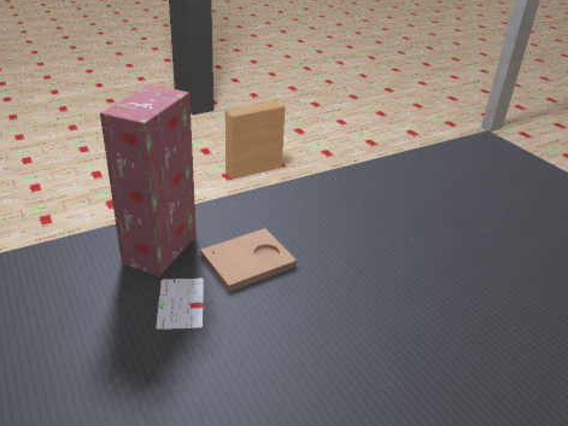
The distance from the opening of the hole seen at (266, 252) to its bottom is 0.2 inches.
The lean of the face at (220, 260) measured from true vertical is 89 degrees.
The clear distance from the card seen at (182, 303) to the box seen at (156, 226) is 0.3 inches.
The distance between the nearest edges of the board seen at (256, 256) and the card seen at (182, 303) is 0.7 inches.
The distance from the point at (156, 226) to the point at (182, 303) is 3.9 inches.
